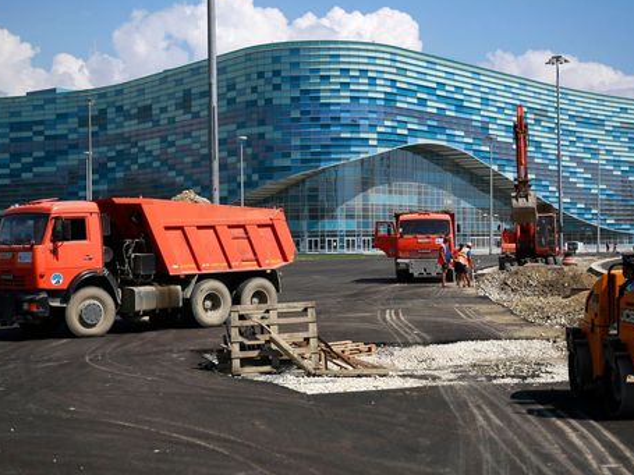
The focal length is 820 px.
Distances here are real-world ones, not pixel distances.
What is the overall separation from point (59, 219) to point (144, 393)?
25.2 ft

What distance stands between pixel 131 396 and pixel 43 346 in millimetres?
6307

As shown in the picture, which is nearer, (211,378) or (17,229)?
(211,378)

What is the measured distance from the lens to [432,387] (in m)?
10.8

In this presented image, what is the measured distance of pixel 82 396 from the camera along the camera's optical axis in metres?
11.0

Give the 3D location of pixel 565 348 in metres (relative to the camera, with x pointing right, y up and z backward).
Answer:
(4.32, -1.95, -14.18)

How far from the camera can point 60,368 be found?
44.4ft

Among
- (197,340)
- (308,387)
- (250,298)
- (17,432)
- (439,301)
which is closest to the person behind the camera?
(17,432)

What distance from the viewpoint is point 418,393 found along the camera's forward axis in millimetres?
10481

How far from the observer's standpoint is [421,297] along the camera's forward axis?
2678cm

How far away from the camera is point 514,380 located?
1125 centimetres

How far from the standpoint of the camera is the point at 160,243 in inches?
732

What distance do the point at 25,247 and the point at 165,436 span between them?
10.1 m

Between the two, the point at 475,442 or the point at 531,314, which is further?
the point at 531,314

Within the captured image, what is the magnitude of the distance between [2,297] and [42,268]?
108cm

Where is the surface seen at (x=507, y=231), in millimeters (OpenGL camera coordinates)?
(10558, 300, -45032)

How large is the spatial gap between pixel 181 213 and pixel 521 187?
2155 centimetres

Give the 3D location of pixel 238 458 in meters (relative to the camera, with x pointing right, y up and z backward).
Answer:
(-0.70, -2.01, -7.60)

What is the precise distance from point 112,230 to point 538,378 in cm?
1108

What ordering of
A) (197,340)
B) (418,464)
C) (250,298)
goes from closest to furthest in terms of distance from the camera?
(418,464)
(197,340)
(250,298)

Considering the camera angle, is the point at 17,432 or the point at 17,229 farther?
the point at 17,229

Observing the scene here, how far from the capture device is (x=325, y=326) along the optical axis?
18.8 meters

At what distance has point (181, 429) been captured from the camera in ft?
29.0
